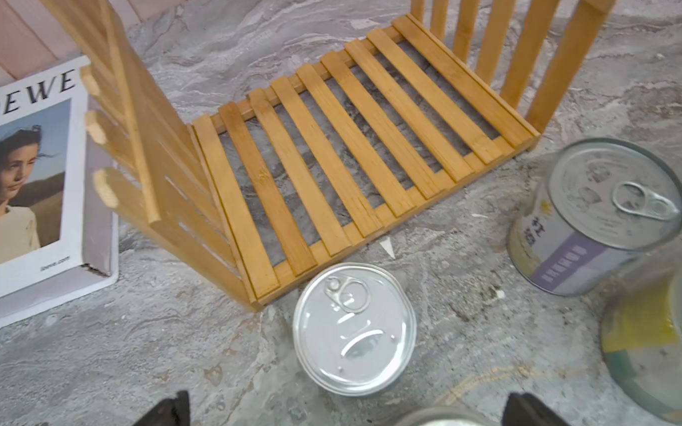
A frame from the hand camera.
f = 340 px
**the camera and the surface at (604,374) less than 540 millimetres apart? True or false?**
True

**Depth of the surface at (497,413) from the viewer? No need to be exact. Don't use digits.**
Two hundred twenty-five millimetres

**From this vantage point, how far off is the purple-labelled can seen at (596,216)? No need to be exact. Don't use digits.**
One hundred ninety-six millimetres

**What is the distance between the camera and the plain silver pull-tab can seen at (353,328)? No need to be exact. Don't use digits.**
Two hundred six millimetres

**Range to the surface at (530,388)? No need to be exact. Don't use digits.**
Two hundred thirty millimetres

